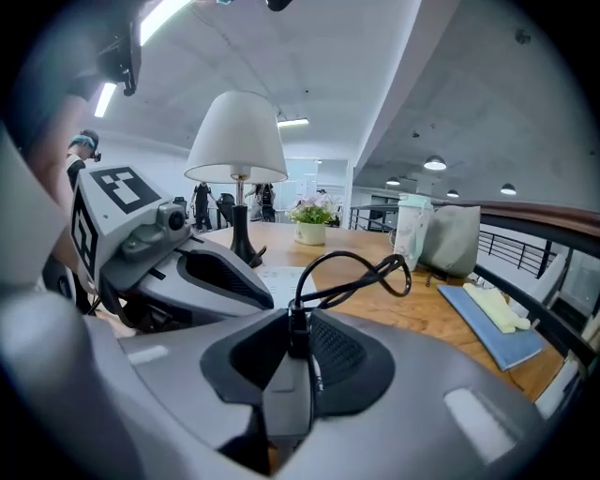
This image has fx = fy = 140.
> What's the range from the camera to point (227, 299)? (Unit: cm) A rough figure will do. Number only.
10
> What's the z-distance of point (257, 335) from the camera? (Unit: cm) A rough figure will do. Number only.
7
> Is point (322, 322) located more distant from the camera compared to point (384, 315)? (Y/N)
N.
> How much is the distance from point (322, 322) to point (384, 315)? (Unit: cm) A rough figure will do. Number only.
15
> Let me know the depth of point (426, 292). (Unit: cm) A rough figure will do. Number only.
22
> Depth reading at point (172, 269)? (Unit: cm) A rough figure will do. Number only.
9
